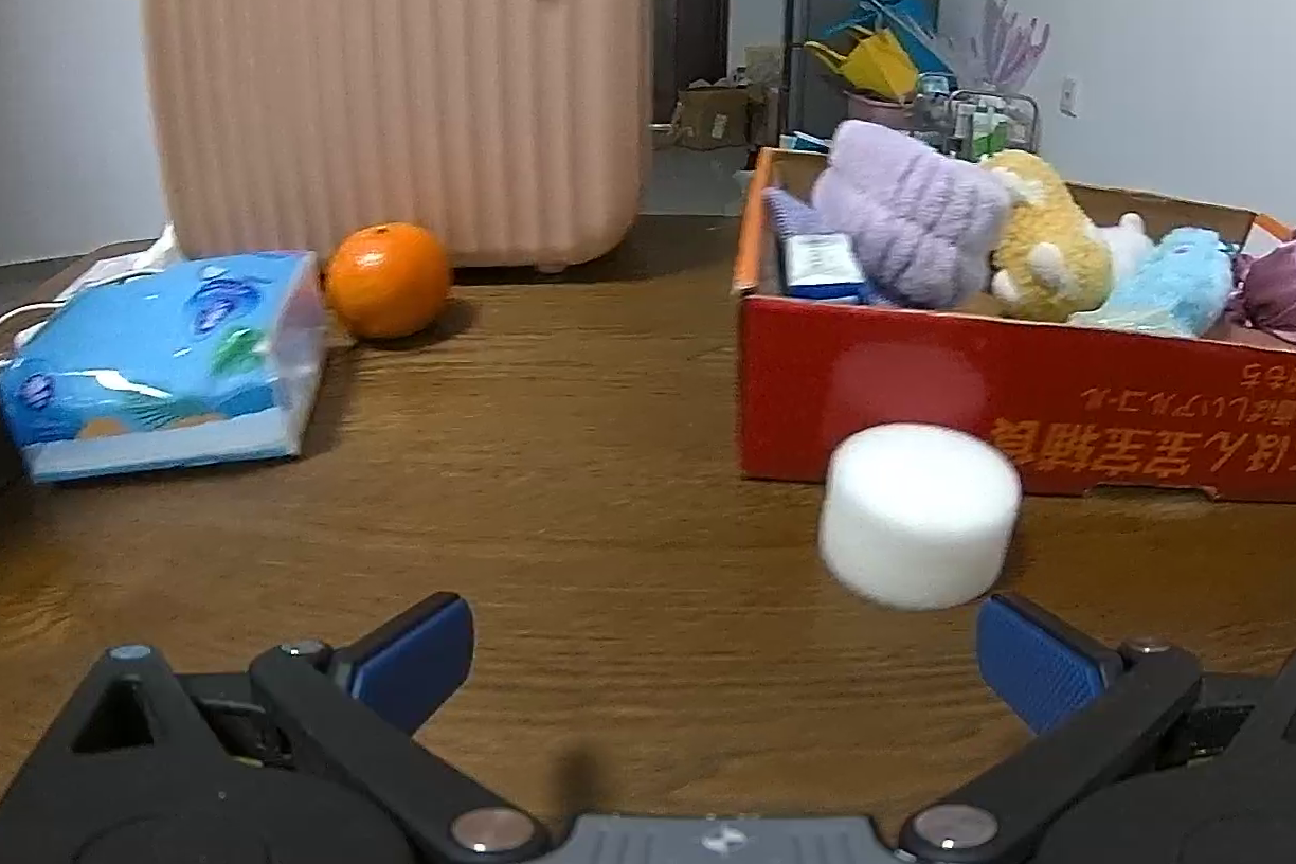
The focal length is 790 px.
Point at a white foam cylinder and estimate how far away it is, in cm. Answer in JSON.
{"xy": [917, 516], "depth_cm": 21.6}
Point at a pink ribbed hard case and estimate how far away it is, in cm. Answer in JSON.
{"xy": [423, 37], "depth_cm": 35.5}
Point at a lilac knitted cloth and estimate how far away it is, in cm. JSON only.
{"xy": [922, 214], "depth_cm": 27.8}
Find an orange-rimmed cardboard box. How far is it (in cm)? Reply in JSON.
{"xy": [1235, 415], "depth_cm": 24.8}
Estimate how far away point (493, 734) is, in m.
0.182
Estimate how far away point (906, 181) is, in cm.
28.1
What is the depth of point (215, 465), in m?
0.272
